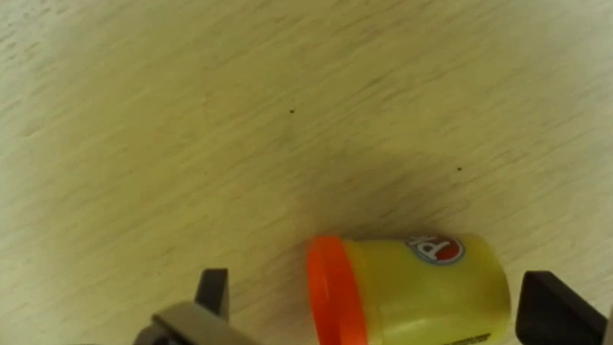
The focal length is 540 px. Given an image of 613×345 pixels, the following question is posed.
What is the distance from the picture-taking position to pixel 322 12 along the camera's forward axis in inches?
7.50

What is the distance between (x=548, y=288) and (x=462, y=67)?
0.083 meters

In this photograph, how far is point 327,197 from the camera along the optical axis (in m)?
0.200

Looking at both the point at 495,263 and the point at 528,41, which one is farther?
the point at 528,41

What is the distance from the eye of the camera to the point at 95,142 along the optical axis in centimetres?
19.4

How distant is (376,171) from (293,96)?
0.040 m

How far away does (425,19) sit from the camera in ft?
0.632

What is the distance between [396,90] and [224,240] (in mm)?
83

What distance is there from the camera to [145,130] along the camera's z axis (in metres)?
0.194

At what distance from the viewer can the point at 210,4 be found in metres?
0.189

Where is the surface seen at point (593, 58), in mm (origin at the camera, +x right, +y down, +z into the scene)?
(98, -38, 197)

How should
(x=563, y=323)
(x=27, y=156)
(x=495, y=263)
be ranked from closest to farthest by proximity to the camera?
(x=563, y=323) → (x=495, y=263) → (x=27, y=156)

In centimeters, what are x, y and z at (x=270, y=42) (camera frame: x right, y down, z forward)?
(-1.3, -4.5, 19.1)

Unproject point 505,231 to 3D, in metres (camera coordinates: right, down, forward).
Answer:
(0.074, 0.022, 0.205)

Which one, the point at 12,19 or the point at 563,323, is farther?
the point at 12,19

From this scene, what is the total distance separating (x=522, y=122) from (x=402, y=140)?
0.043 metres

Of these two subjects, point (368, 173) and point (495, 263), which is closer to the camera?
point (495, 263)

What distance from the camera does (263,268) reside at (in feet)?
0.668

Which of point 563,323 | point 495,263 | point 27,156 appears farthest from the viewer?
point 27,156

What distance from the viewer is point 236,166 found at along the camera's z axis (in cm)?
19.7

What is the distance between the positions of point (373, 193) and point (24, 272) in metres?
0.136

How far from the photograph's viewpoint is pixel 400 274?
16.5 cm

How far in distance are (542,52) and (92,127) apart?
16.0cm
